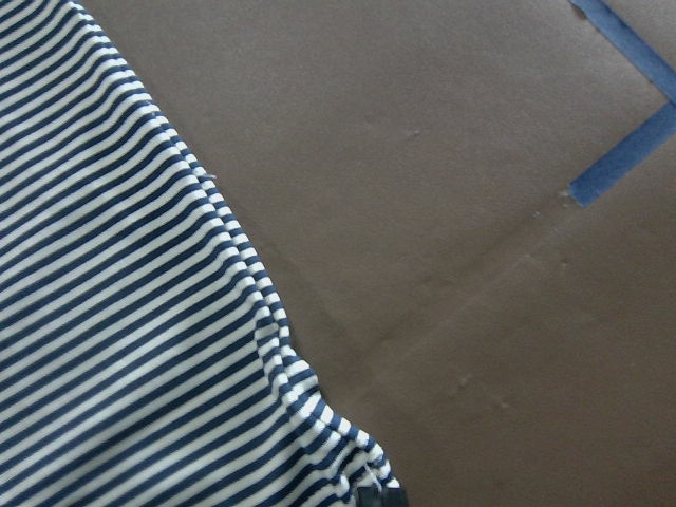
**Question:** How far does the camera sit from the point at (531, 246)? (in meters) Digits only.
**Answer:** 0.175

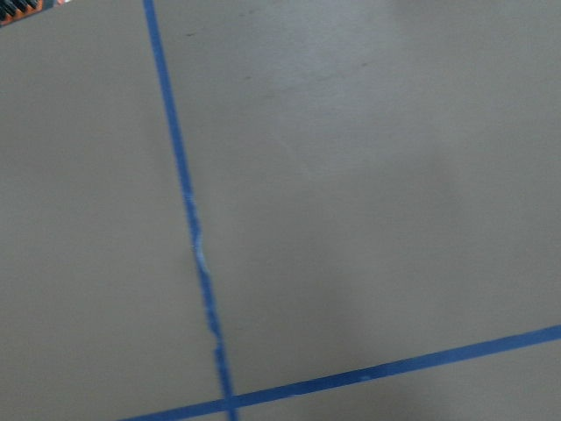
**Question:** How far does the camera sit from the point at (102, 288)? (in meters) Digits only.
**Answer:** 0.365

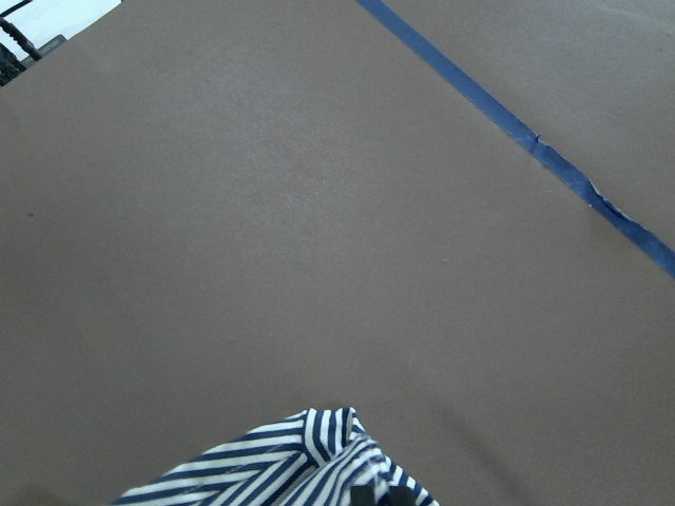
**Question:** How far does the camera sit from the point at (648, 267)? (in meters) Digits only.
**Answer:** 0.224

